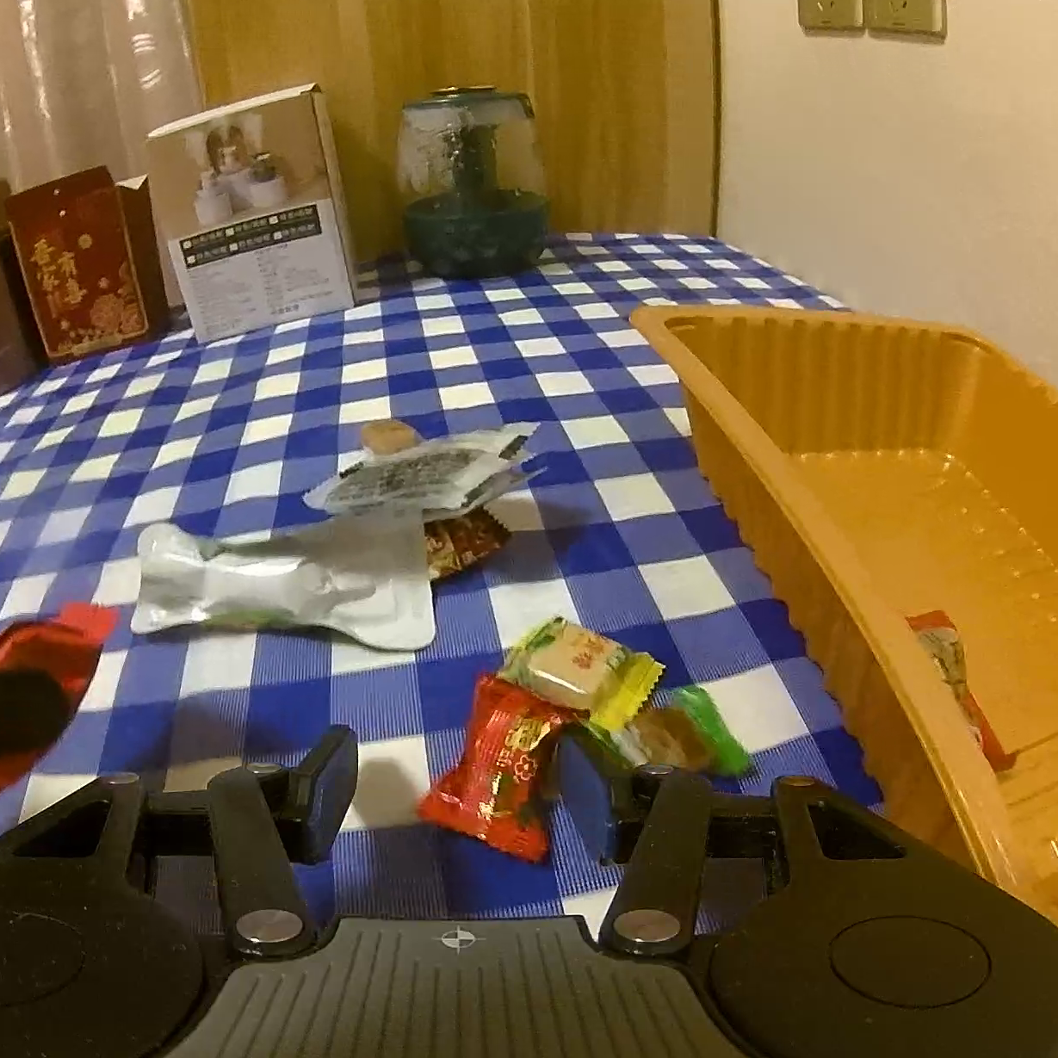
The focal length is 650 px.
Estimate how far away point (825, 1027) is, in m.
0.038
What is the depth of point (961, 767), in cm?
8.6
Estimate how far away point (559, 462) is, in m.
0.285
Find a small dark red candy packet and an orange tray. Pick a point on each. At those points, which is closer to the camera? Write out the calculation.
Small dark red candy packet: pixel (485, 796), depth ≈ 15.5 cm
Orange tray: pixel (896, 470), depth ≈ 26.1 cm
Comparison: 15.5 < 26.1
Closer: small dark red candy packet
